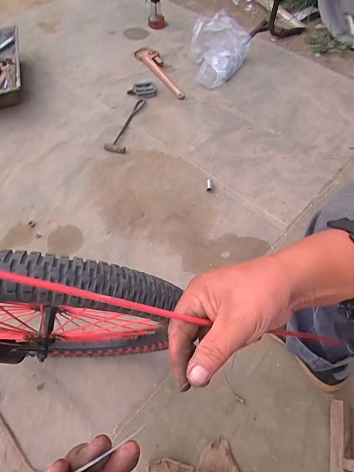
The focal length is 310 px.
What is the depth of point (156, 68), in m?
1.323
